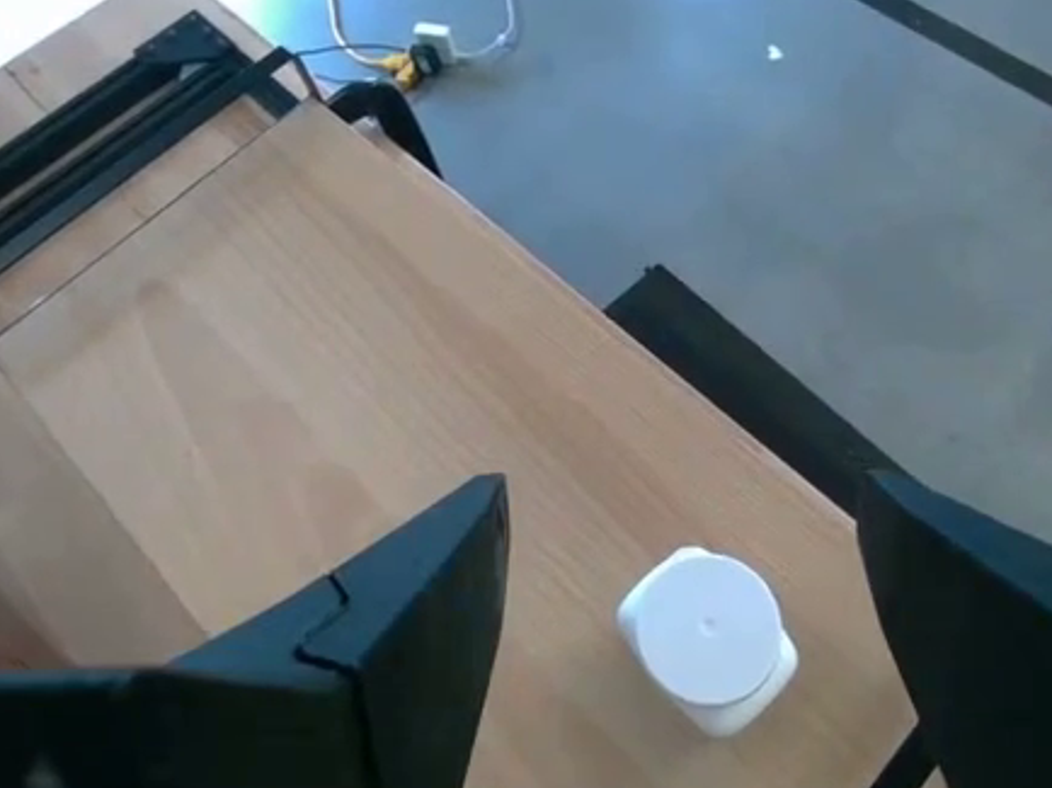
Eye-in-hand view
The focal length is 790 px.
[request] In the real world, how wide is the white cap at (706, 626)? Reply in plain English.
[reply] Best guess: 3.8 centimetres.
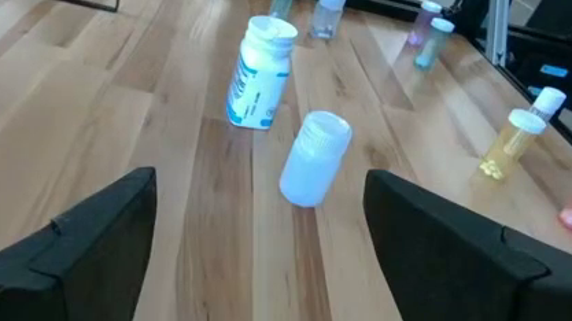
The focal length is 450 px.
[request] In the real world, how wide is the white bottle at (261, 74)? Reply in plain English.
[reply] Best guess: 4.0 centimetres.
